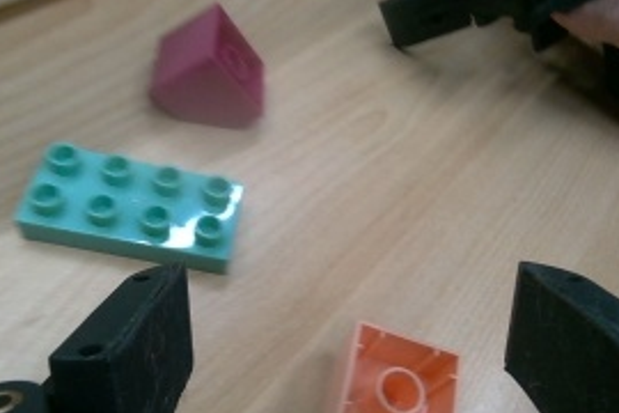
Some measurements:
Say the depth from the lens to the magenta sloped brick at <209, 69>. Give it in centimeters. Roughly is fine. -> Approximately 17 centimeters
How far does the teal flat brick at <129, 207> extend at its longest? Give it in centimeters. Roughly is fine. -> Approximately 6 centimeters
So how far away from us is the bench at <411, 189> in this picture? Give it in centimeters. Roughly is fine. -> Approximately 20 centimeters
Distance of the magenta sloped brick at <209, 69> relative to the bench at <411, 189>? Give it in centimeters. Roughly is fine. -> Approximately 9 centimeters
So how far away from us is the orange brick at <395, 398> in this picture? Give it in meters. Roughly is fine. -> Approximately 0.14 meters
